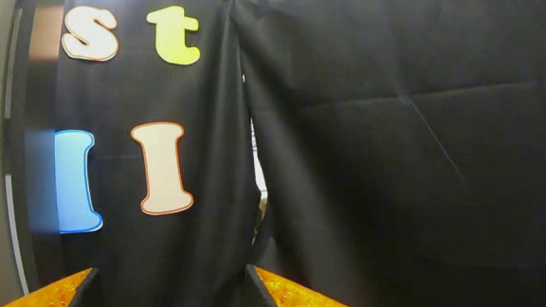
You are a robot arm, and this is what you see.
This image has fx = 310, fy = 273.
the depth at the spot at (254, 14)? 1004 mm
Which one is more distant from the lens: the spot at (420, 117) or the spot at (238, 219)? The spot at (238, 219)
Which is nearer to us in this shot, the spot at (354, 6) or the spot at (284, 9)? The spot at (354, 6)
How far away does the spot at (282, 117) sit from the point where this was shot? 918 mm
